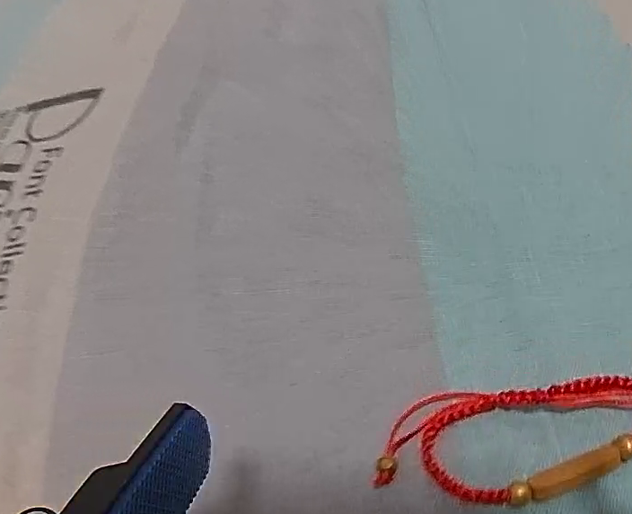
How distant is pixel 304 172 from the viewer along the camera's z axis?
9.53 inches

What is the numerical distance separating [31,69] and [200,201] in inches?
9.54

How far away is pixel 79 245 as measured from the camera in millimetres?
241

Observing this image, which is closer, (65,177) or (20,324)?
(20,324)

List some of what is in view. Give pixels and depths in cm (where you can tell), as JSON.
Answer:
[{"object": "red cord bracelet", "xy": [531, 437]}, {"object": "striped bed sheet", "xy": [398, 137], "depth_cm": 24.5}]

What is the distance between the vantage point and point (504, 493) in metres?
0.143

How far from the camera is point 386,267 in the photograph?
0.668ft

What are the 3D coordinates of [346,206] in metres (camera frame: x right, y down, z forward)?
(0.012, -0.021, 0.226)

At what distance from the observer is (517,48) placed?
276 mm

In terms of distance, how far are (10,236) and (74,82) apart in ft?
0.431

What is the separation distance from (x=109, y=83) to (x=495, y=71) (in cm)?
23.5

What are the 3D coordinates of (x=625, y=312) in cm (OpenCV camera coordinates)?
(10.8, 2.0, 17.3)

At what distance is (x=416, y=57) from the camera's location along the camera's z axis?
28.3 cm

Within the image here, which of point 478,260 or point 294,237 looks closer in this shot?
point 478,260

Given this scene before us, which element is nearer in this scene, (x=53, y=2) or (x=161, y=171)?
(x=161, y=171)

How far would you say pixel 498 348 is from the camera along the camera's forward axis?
17.5cm

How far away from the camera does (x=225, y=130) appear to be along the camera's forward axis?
270 mm

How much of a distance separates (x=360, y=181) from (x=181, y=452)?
0.500 ft
